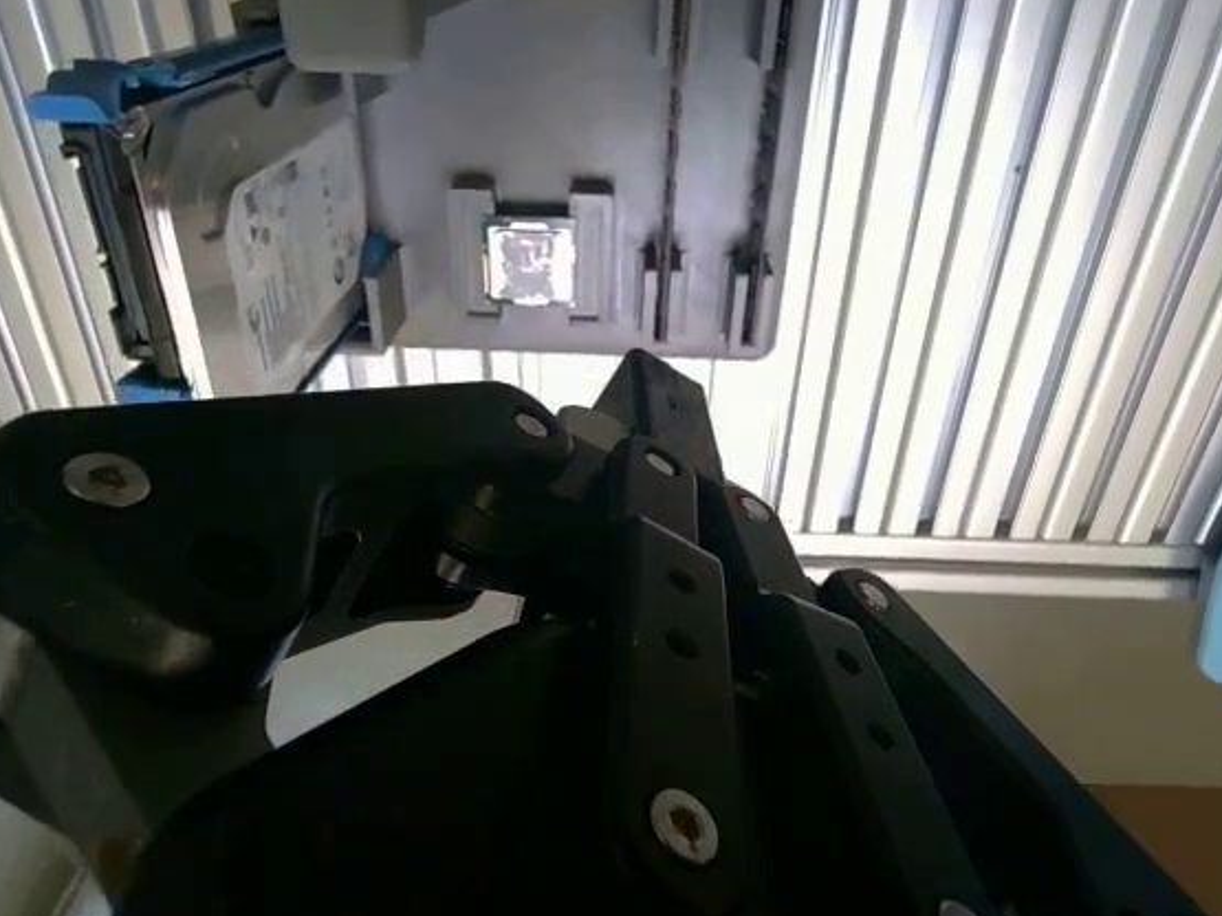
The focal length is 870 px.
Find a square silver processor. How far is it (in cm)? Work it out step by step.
Pixel: (531, 254)
Endpoints: (485, 263), (575, 263)
Span in the image = 575 − 485 = 90 px
Real span ≈ 3.6 cm
Depth = focal length × real span ÷ span in the image = 870 × 3.6 ÷ 90 = 34.8 cm
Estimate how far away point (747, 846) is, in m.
0.065
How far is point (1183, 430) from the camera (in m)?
0.402
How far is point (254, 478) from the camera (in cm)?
8.2
